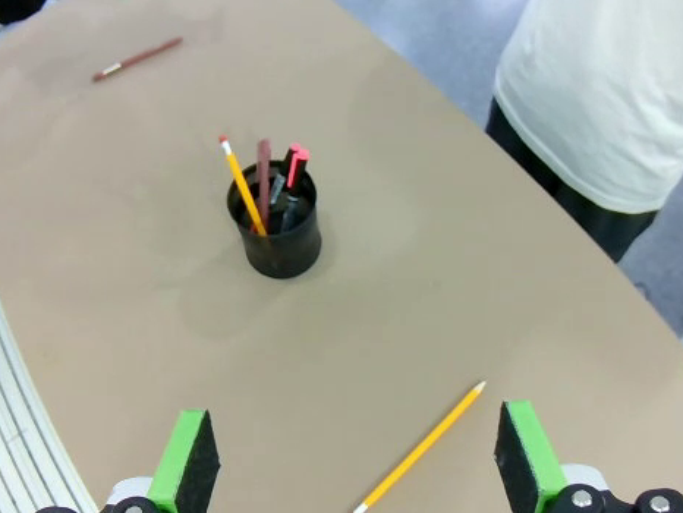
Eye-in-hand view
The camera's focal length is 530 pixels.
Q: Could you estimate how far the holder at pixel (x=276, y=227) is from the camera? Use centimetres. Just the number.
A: 52.0
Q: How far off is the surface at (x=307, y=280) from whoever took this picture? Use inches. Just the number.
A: 21.8
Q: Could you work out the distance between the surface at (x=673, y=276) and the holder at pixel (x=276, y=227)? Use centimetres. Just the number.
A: 157.5
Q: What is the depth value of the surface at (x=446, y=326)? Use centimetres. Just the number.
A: 53.0
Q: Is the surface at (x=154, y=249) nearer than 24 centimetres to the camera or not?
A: No
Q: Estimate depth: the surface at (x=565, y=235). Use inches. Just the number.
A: 22.5
